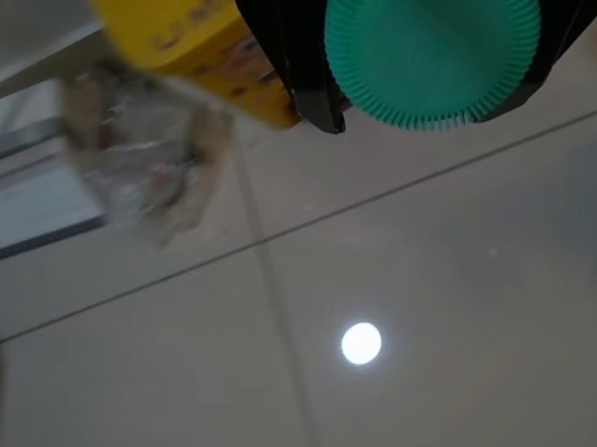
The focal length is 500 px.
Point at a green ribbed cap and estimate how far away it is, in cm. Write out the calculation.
Location: (431, 15)
Endpoints: (326, 14), (540, 14)
Size in pixels = 540 - 326 = 214 px
Actual size ≈ 2.9 cm
Distance = focal length · actual size / size in pixels = 500 · 2.9 / 214 = 6.8 cm
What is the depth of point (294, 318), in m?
0.610
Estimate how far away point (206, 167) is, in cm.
66.1
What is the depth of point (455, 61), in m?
0.070
